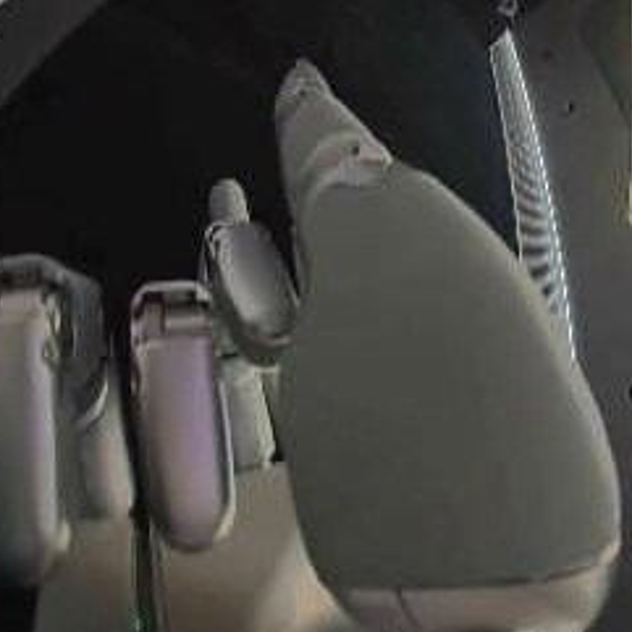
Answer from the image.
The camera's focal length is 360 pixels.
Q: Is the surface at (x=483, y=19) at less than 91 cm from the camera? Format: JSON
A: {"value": false}
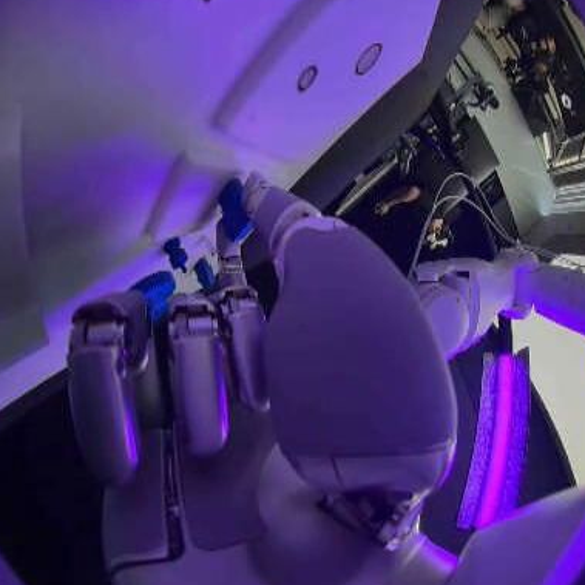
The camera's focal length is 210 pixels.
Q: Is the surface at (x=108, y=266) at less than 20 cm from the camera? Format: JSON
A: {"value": true}
